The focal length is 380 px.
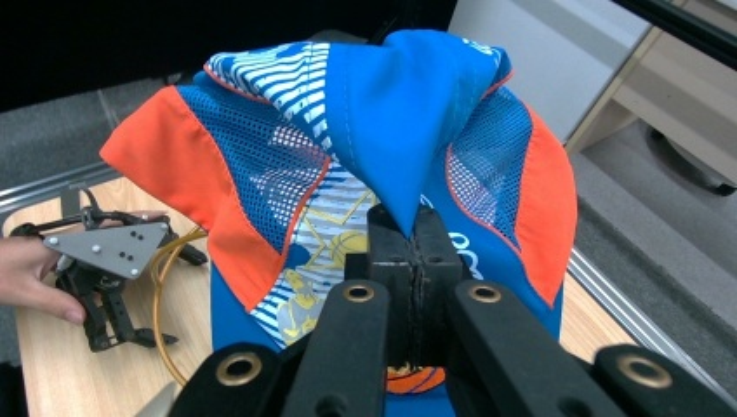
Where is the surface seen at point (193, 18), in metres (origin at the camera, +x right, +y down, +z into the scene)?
(-0.603, -0.659, 1.301)

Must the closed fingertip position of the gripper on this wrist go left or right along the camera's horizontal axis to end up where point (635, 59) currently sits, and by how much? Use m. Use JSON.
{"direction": "right", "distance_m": 0.815}

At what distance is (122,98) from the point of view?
1.506 meters

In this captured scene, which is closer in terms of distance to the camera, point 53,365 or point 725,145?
point 53,365

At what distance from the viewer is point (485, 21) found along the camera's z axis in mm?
1525

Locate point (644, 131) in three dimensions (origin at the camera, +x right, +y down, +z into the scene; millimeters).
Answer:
(1281, -357, 1739)

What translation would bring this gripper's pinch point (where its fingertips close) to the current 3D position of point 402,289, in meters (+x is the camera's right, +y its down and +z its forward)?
(-0.001, 0.011, -0.030)

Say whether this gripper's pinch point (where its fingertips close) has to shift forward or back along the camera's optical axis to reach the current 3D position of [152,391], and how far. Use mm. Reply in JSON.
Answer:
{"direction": "forward", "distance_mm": 265}

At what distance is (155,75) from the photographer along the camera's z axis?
1.404 metres

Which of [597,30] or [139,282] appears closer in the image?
[139,282]

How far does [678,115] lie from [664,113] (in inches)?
1.46

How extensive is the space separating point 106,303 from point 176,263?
10.7 cm

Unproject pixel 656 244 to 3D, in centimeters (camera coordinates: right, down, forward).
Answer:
(103.7, 13.0, 134.8)

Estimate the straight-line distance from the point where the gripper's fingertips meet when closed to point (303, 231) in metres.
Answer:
0.034

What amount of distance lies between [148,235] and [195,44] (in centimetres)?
127.9

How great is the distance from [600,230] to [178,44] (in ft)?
5.451

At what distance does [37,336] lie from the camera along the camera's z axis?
396mm

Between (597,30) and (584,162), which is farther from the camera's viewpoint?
(584,162)

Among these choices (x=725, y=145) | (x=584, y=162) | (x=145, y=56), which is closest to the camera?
(x=725, y=145)

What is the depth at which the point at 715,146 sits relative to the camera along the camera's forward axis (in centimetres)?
111.2

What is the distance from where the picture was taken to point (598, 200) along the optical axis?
1.439m

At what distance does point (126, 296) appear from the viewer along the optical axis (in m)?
0.425

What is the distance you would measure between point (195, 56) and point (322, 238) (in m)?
1.547

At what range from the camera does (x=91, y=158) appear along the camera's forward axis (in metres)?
1.314

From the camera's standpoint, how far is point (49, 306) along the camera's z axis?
1.097 feet

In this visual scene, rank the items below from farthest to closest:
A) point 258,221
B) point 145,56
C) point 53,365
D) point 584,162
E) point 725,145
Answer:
point 584,162 → point 145,56 → point 725,145 → point 53,365 → point 258,221

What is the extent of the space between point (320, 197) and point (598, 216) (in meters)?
1.537
